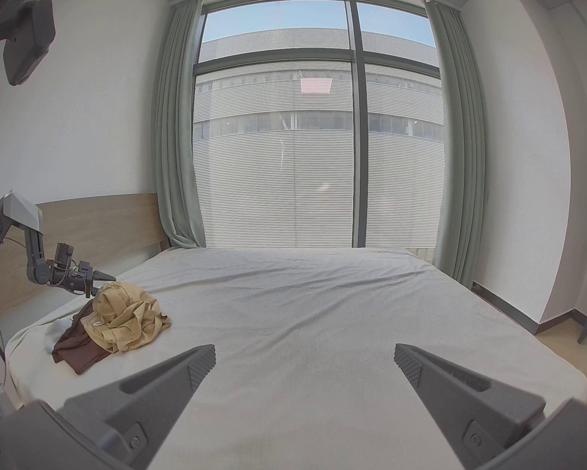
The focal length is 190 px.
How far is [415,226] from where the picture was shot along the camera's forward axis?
1427mm

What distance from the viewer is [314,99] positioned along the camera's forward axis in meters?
1.425

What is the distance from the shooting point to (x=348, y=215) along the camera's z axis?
1.575 metres

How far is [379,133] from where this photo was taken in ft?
4.400

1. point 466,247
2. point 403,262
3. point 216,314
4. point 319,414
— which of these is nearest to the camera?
point 319,414

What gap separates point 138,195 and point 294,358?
59.83 inches

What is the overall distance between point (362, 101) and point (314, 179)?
72.8 cm

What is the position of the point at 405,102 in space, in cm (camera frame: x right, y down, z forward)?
(91.2, -111.9, 127.8)

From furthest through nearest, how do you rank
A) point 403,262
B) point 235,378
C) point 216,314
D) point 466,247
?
point 466,247 > point 403,262 > point 216,314 > point 235,378

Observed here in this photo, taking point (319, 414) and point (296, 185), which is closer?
point (319, 414)

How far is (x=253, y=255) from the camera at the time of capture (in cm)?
130.7

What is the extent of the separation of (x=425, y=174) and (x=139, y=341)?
1972 millimetres

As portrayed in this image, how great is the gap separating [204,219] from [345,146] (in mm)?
1354

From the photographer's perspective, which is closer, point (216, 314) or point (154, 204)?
point (216, 314)

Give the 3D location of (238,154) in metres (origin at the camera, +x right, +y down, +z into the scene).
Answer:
(-0.458, -0.674, 1.535)

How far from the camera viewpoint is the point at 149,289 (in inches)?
30.34

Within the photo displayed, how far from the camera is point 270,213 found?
5.261ft

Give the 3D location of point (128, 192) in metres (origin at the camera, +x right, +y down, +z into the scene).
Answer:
(-1.198, -0.327, 1.150)

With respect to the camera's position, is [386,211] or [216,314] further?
[386,211]

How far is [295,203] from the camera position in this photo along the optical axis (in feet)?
5.188

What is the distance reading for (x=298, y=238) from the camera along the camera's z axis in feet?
5.324

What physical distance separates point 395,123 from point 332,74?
2.242 ft

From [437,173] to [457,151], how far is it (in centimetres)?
24.6
